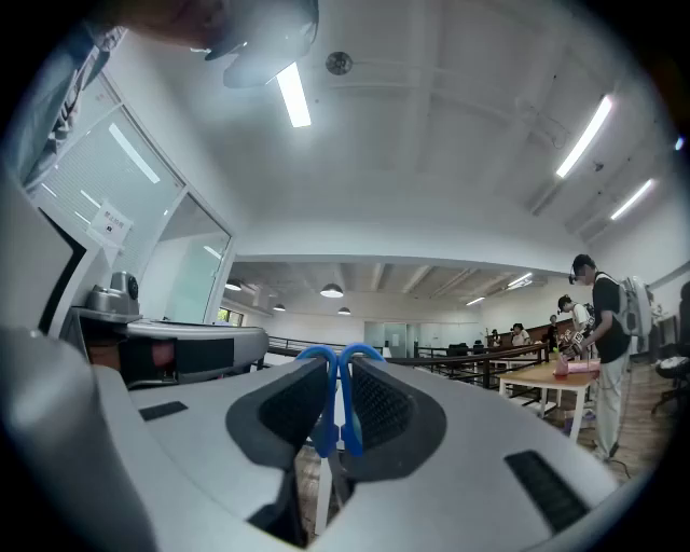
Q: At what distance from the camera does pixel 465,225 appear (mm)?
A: Approximately 1982 millimetres.
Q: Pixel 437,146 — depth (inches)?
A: Roughly 72 inches.
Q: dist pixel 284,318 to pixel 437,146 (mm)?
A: That's roughly 7746 millimetres.
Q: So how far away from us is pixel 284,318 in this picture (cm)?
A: 717 centimetres, roughly.
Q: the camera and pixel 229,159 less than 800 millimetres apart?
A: no
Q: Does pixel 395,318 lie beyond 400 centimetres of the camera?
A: yes
